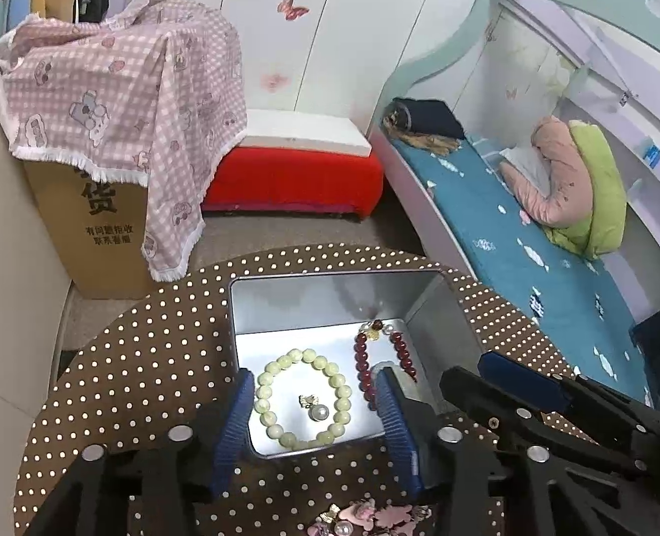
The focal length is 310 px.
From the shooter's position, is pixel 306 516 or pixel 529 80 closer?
pixel 306 516

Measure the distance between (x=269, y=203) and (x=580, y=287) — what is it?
4.468 ft

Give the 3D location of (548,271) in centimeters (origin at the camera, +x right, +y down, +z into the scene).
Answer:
(82.1, -0.9, 95.8)

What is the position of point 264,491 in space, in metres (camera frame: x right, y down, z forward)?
(-0.038, 0.132, 0.147)

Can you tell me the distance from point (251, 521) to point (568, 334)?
3.400 ft

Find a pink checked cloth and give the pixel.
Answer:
[126,92]

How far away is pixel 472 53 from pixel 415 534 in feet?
5.715

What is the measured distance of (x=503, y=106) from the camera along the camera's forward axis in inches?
55.51

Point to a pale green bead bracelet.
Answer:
(304, 398)

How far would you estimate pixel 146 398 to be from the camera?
6.41 inches

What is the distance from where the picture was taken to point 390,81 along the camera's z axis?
1.248 m

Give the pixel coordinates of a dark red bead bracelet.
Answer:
[364, 363]

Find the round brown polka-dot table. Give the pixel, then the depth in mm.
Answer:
[126,373], 169 mm

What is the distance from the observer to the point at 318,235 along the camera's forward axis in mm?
1350

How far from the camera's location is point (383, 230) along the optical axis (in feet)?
4.890

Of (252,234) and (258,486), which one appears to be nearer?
(258,486)

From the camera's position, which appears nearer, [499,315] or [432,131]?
[499,315]

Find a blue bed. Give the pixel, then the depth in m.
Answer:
[517,243], 0.999 m

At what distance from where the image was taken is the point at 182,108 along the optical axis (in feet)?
1.764

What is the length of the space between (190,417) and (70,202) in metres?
0.777

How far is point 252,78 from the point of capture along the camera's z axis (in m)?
1.131

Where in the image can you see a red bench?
(296, 178)

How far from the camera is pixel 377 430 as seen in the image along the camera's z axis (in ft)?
0.614
